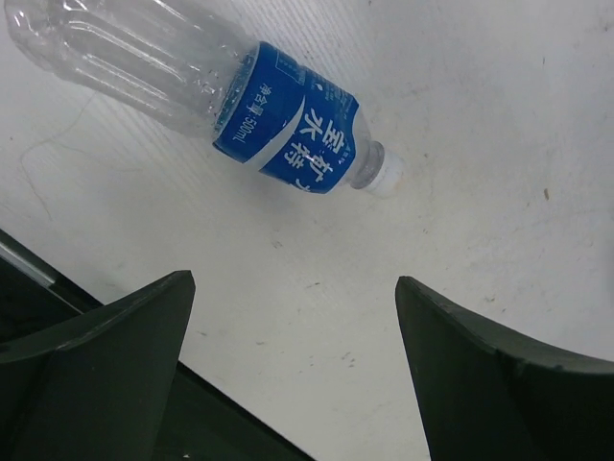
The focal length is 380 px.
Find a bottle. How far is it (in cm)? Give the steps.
Position in the image: (163, 57)
Opposite edges: (183, 134), (234, 25)
Apparent size = √((234 - 183)² + (134 - 25)²) = 120 px
Actual size ≈ 7.1 cm
Depth = focal length · actual size / apparent size = 380 · 7.1 / 120 = 22.5 cm
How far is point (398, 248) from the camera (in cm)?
31.3
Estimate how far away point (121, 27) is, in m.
0.204
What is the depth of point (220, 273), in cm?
29.5
